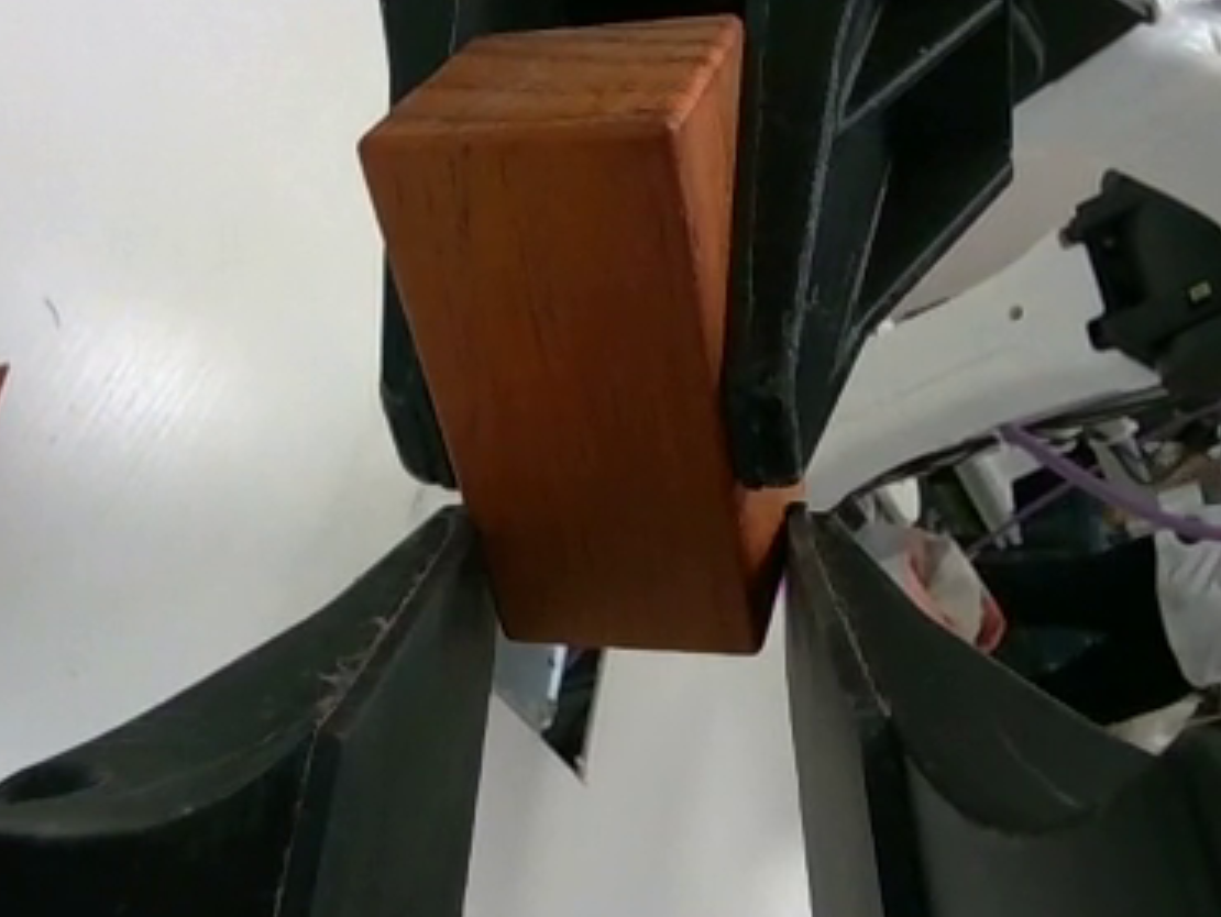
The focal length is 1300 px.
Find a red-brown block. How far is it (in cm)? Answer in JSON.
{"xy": [552, 176], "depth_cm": 11.3}
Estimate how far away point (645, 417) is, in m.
0.126
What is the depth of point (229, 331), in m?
0.569
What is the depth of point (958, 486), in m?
1.609
